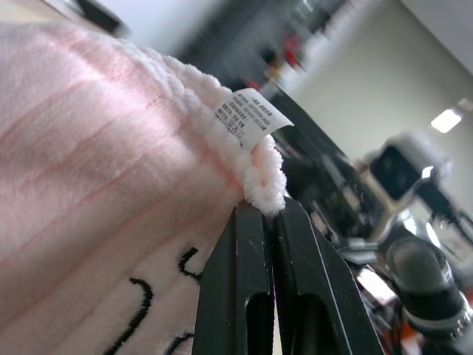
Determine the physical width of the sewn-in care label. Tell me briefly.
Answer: It measures about 1.8 centimeters.
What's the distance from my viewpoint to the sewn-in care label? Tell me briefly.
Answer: Close to 10.2 centimeters.
